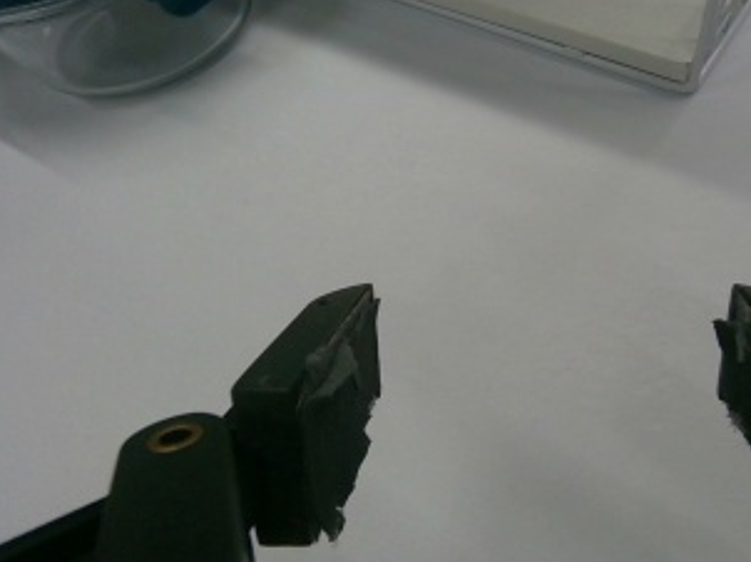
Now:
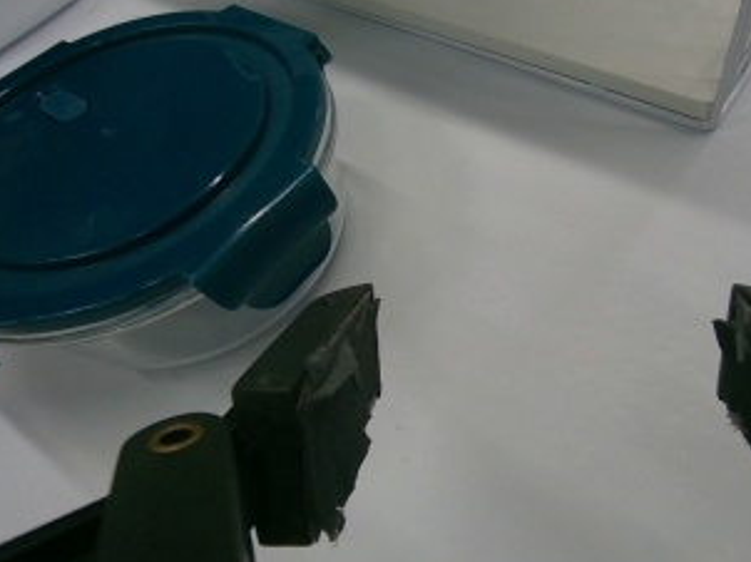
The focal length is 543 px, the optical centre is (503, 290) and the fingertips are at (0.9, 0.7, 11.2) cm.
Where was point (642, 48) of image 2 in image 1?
[619, 7]
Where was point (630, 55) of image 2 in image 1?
[606, 15]
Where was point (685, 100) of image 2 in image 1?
[662, 61]
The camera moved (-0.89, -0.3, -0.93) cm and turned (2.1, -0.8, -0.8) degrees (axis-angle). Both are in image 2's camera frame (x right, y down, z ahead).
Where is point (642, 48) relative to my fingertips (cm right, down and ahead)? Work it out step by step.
In image 1: (619, 7)
Lens distortion: small, but the point shifts too little to triangulate reliably
Depth ≈ 26.4 cm
Right of the camera = (x - centre x) * depth / focal length = (642 - 503) * 26.4 / 543 = 6.8 cm
Down from the camera = (y - centre y) * depth / focal length = (48 - 290) * 26.4 / 543 = -11.8 cm
Offset = (right, down, depth) - fingertips = (6.8, -11.8, 26.4) - (0.9, 0.7, 11.2) = (5.9, -12.5, 15.2) cm
Between the fingers? no
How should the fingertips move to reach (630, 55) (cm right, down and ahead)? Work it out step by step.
In image 1: (606, 15)
Lens distortion: small
Corrected for the turn = (606, 15) rotated by (-2.1, 0.8, 0.8) degrees = (616, 40)
Disparity in y = 40 - 55 = -15 px
Pixels from centre = 40 - 290 = -250 px
Depth = (focal length * move down - pixels from centre * move ahead) / disparity = (543 * (-0.3) - (-250) * (-0.93)) / (-15) = (-162.9 - 232.5) / (-15) = -395.4 / (-15) = 26.4 cm
Right of the camera = (x - centre x) * depth / focal length = (630 - 503) * 26.4 / 543 = 6.2 cm
Down from the camera = (y - centre y) * depth / focal length = (55 - 290) * 26.4 / 543 = -11.4 cm
Offset = (right, down, depth) - fingertips = (6.2, -11.4, 26.4) - (0.9, 0.7, 11.2) = (5.3, -12.1, 15.2) cm
Between the fingers? no
